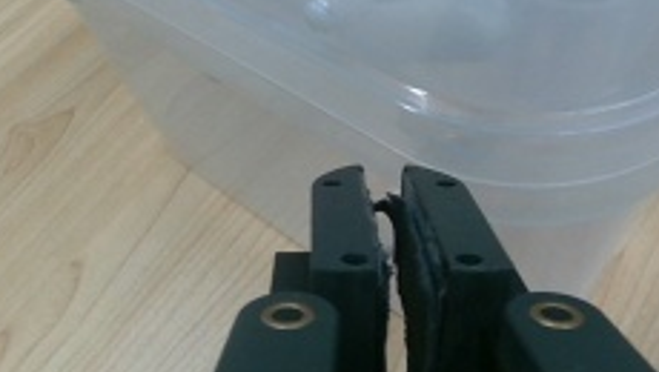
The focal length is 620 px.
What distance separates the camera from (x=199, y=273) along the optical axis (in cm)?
21.4

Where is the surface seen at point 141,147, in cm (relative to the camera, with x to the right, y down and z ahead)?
(-7.5, -1.5, 25.0)

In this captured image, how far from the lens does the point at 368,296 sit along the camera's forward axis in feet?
0.273

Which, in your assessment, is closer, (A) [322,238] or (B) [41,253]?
(A) [322,238]

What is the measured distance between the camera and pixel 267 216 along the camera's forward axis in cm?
21.7

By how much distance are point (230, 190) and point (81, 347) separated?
73 millimetres

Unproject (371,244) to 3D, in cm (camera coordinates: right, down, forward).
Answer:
(0.6, 0.9, 9.0)

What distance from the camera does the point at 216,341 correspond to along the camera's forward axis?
19.8 centimetres

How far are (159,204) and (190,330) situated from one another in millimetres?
54

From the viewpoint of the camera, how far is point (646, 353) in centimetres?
17.4

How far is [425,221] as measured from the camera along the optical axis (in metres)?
0.097

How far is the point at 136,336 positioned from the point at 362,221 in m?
0.135

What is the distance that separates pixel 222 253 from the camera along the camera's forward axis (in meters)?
0.217

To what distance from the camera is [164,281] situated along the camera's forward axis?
0.214m

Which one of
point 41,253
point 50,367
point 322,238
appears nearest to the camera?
point 322,238

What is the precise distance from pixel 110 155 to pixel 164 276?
0.208 feet

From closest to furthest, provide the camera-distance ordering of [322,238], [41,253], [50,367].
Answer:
[322,238], [50,367], [41,253]

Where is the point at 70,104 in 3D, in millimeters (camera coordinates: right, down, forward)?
(-111, -35, 271)

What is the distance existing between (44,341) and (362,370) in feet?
0.534

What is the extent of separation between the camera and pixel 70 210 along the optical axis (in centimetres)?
23.8

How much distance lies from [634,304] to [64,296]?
18.8 cm

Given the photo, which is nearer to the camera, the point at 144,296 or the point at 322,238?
the point at 322,238

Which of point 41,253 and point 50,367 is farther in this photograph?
point 41,253
